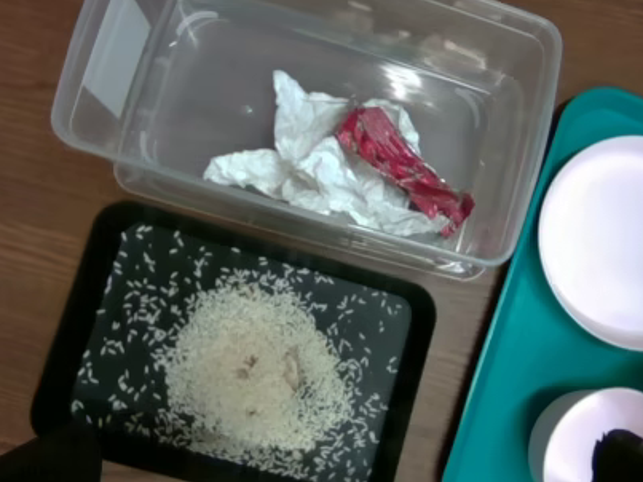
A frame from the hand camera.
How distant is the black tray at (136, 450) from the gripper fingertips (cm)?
37.1 centimetres

